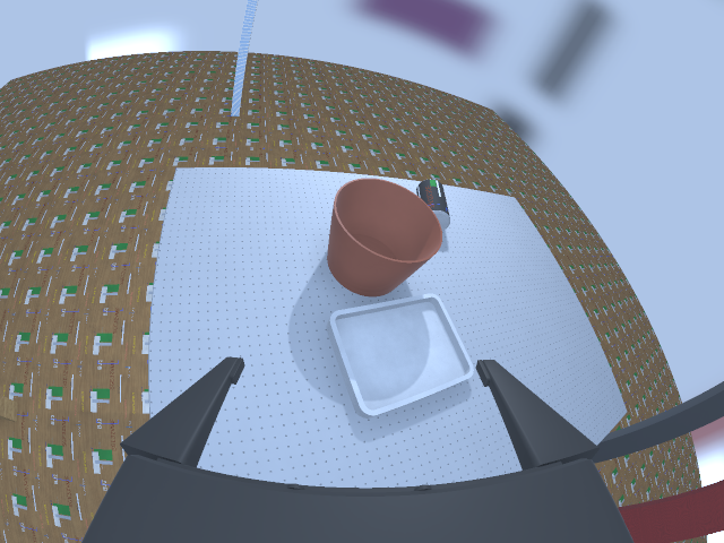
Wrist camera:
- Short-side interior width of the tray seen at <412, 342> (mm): 147
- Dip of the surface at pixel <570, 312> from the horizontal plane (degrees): 0
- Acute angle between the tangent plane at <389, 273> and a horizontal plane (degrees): 81
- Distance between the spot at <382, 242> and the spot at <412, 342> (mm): 209
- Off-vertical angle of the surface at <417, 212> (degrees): 8
